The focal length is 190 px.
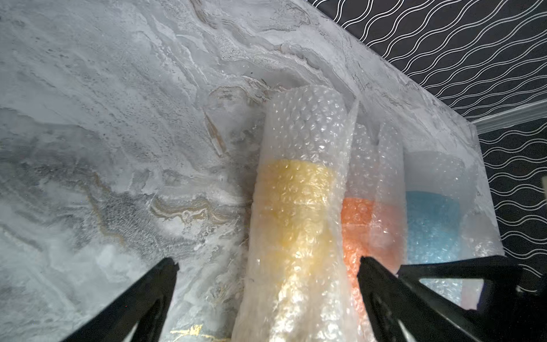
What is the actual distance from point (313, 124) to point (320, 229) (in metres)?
0.09

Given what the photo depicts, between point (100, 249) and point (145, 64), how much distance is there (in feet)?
0.56

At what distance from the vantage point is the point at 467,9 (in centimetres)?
35.1

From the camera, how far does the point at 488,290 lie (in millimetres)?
165

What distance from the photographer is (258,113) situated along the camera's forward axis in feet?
0.83

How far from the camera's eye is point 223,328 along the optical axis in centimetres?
19.3

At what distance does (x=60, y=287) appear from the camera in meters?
0.15

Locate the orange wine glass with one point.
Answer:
[355,213]

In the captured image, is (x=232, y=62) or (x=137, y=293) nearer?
(x=137, y=293)

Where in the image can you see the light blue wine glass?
(430,222)

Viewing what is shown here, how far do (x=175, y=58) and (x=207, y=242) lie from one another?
19.4 cm

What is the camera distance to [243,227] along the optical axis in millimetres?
219

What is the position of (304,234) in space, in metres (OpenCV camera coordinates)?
(0.026, 0.049, 0.163)

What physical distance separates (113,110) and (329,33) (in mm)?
372

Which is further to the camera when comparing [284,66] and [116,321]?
[284,66]

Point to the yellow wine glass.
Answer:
[296,201]

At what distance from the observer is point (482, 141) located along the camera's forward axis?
26.77 inches

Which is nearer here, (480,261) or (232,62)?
(480,261)

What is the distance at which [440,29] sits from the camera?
15.24 inches

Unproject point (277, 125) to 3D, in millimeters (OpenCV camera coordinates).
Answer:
(4, -42, 190)
